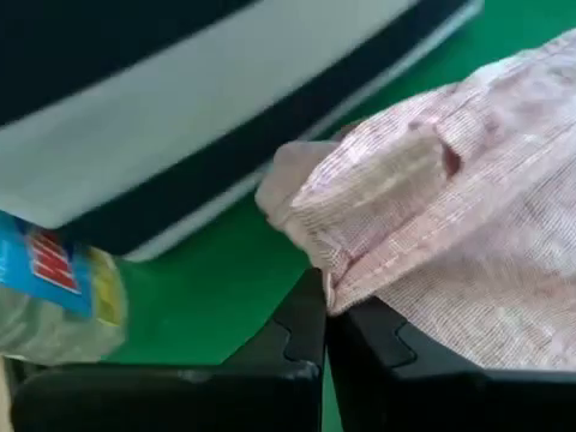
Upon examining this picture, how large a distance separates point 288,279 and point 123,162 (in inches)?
4.99

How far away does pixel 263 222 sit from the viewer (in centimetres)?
27.1

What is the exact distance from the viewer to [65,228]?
0.174m

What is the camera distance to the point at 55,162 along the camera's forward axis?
138mm

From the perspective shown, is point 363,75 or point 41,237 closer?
point 41,237

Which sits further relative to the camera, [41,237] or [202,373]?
[41,237]

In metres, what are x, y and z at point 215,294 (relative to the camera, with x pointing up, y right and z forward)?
(-0.051, -0.047, 0.248)

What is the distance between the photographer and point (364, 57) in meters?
0.231

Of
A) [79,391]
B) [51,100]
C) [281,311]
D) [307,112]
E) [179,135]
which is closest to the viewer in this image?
[79,391]

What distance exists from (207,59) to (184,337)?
165mm

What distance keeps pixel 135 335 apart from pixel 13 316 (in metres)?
0.086

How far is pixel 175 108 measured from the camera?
155mm

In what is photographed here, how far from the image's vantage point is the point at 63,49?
0.353 ft

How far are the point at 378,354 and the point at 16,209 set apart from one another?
148mm

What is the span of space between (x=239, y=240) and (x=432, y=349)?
212 millimetres

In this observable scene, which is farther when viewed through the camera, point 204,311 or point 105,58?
point 204,311

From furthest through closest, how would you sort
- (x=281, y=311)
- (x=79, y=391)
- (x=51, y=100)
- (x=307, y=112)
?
(x=307, y=112), (x=51, y=100), (x=281, y=311), (x=79, y=391)

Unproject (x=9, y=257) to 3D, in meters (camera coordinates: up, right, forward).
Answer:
(-0.018, -0.119, 0.161)

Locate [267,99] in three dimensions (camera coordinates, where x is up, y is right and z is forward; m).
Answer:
(0.059, -0.011, 0.195)

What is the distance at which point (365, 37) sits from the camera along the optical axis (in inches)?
8.45

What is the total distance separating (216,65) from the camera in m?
0.152

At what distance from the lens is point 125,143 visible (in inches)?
6.00

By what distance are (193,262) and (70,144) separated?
0.461 ft
